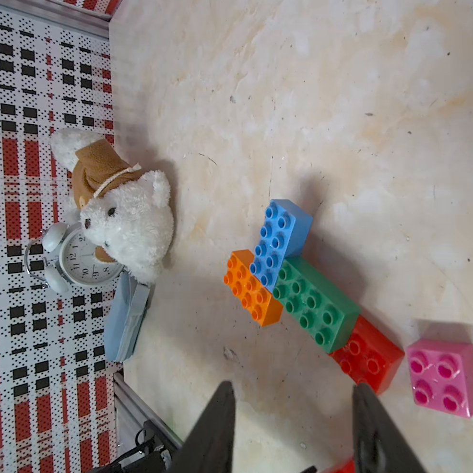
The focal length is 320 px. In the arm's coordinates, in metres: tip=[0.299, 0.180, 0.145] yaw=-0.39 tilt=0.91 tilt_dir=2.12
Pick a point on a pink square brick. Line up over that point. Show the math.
Pink square brick: pixel (441, 362)
Going straight down, the gripper lands at: (458, 317)
Offset right in the picture ≈ -0.002 m
Offset up in the picture ≈ -0.019 m
Picture right, in the arm's axes = (cos(yaw), sin(yaw)) = (cos(-0.39), sin(-0.39)) = (0.925, -0.380)
Picture up, in the arm's axes = (-sin(yaw), cos(yaw)) = (0.380, 0.925)
Move = offset right · picture right + offset up · picture up = -0.002 · (0.925, -0.380) + (-0.019) · (0.380, 0.925) = (-0.009, -0.017) m
Goal = tip + move = (0.299, 0.180) + (-0.009, -0.017) = (0.290, 0.163) m
Length of the move = √((-0.009)² + (-0.017)²) = 0.019 m
Lined up already (within 0.02 m)? 0.019 < 0.02, so yes
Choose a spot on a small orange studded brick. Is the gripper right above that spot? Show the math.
Small orange studded brick: pixel (258, 302)
Going straight down, the gripper lands at: (458, 317)
Offset right in the picture ≈ -0.143 m
Offset up in the picture ≈ -0.009 m (measured in the arm's xy plane; from this camera angle, the point appears above the landing spot)
Picture right, in the arm's axes = (cos(yaw), sin(yaw)) = (cos(-0.39), sin(-0.39)) = (0.925, -0.380)
Picture up, in the arm's axes = (-sin(yaw), cos(yaw)) = (0.380, 0.925)
Move = offset right · picture right + offset up · picture up = -0.143 · (0.925, -0.380) + (-0.009) · (0.380, 0.925) = (-0.136, 0.046) m
Goal = tip + move = (0.299, 0.180) + (-0.136, 0.046) = (0.163, 0.226) m
Length of the move = √((-0.136)² + 0.046²) = 0.144 m
Lined up (within 0.02 m)? 0.144 ≥ 0.02, so no
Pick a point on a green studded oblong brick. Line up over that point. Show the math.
Green studded oblong brick: pixel (325, 312)
Going straight down, the gripper lands at: (458, 317)
Offset right in the picture ≈ -0.070 m
Offset up in the picture ≈ -0.004 m
Picture right, in the arm's axes = (cos(yaw), sin(yaw)) = (cos(-0.39), sin(-0.39)) = (0.925, -0.380)
Picture up, in the arm's axes = (-sin(yaw), cos(yaw)) = (0.380, 0.925)
Move = offset right · picture right + offset up · picture up = -0.070 · (0.925, -0.380) + (-0.004) · (0.380, 0.925) = (-0.066, 0.023) m
Goal = tip + move = (0.299, 0.180) + (-0.066, 0.023) = (0.233, 0.203) m
Length of the move = √((-0.066)² + 0.023²) = 0.070 m
Lined up already (within 0.02 m)? 0.070 ≥ 0.02, so no
